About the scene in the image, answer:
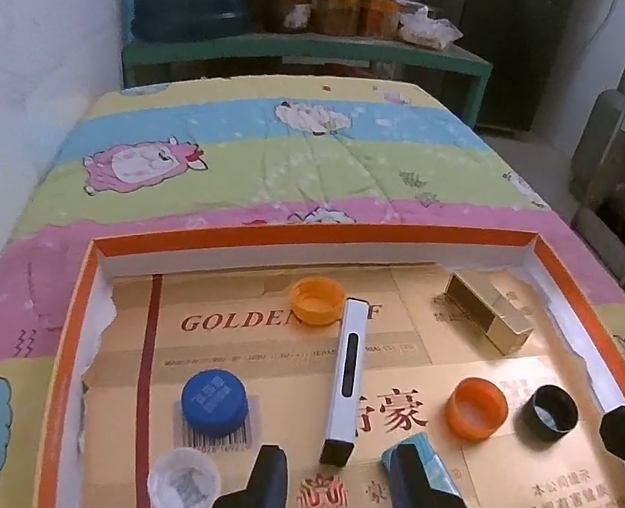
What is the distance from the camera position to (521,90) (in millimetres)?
1935

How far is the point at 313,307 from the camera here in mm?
243

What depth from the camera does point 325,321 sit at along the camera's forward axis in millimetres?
236

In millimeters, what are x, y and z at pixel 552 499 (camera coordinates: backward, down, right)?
(-164, 114, 117)

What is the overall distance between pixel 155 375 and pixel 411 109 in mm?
491

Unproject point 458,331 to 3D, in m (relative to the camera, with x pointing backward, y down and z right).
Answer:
(-0.245, 0.044, 0.086)

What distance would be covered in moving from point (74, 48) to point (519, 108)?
209.9cm

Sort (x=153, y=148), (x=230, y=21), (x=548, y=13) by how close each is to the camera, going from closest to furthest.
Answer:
(x=153, y=148), (x=230, y=21), (x=548, y=13)

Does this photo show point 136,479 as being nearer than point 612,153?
Yes

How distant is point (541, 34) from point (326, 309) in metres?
2.162

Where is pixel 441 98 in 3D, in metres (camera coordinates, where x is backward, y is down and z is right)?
(-1.942, -0.766, 0.590)

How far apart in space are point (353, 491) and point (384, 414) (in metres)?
0.043

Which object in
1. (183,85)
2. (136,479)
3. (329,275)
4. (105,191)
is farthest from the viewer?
(183,85)

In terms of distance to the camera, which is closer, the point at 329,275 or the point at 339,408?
the point at 339,408

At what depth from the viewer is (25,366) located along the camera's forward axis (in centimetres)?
20.2

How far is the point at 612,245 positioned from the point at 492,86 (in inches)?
40.67

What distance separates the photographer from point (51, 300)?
243 mm

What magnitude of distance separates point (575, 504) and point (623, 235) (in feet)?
4.593

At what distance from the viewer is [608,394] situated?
20.7cm

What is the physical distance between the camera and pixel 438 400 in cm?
20.3

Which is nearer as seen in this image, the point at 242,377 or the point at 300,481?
the point at 300,481

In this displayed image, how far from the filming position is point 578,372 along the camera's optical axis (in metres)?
0.228

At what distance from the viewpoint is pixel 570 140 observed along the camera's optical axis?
1.922 metres
